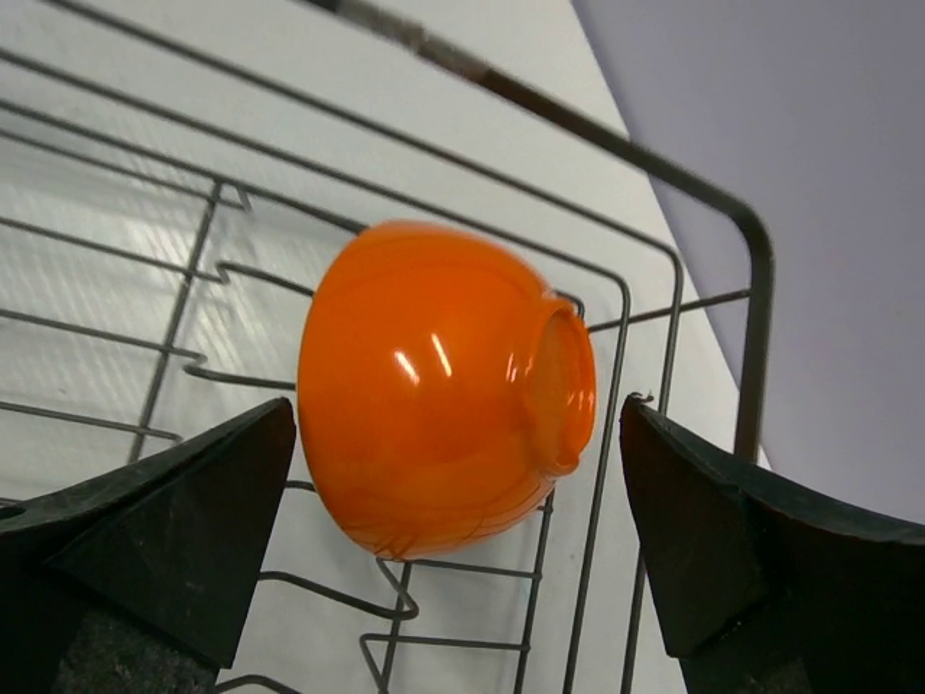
**Question:** How far is the orange bowl near column 444, row 391 from me, looking through this camera? Tell me briefly.
**Answer:** Roughly 14.2 cm.

